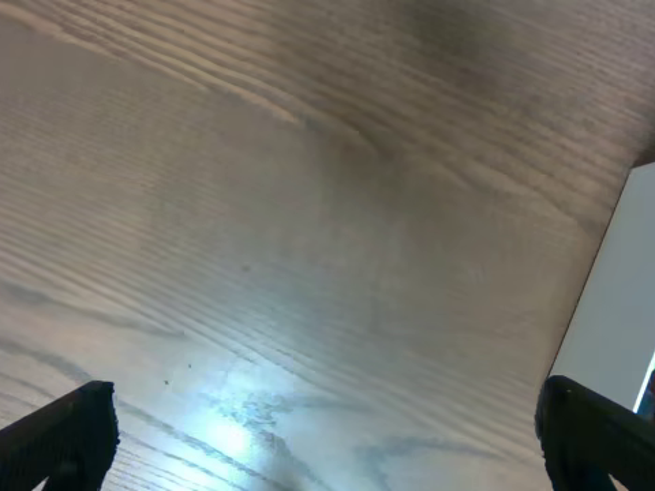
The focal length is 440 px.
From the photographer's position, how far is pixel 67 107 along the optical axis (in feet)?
1.083

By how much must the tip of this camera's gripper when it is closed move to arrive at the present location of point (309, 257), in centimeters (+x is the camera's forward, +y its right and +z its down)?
(23.8, -1.1, -2.5)

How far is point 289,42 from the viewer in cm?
33.6

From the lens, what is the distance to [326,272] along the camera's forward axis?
333 mm

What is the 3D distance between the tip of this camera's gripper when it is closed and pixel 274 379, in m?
0.247

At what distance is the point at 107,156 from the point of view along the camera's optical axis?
1.084ft

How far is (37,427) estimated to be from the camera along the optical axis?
7.2cm

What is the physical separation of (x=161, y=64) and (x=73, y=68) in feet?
0.223

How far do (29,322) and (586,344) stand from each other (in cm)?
40.4

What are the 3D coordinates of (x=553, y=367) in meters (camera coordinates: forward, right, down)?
(0.334, 0.169, 0.092)

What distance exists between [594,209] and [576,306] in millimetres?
75

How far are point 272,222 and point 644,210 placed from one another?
0.850 feet

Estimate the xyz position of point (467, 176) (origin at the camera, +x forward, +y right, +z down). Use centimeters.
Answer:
(33.7, 10.6, -5.2)

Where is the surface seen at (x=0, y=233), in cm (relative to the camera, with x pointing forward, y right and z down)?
(32.7, -24.8, -0.9)

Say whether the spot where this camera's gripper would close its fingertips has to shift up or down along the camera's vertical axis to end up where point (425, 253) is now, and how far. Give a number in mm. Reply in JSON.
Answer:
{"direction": "up", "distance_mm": 28}

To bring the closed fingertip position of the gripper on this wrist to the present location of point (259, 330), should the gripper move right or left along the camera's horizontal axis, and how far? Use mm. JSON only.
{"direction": "left", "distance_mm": 47}

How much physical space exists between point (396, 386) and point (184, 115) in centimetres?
25.9

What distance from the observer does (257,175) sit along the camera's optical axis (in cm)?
33.3

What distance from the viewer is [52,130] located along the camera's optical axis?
33.0 cm

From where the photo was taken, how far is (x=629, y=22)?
343 millimetres

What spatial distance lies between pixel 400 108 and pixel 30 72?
28.3 centimetres

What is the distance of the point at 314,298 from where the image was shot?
332 millimetres
